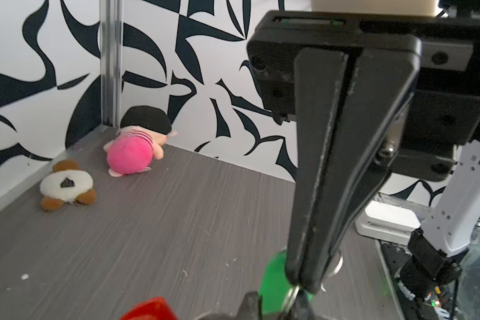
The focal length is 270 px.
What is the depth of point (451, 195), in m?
0.452
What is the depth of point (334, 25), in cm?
10.8
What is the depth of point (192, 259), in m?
0.481
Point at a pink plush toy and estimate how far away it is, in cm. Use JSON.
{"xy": [136, 146], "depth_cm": 58.0}
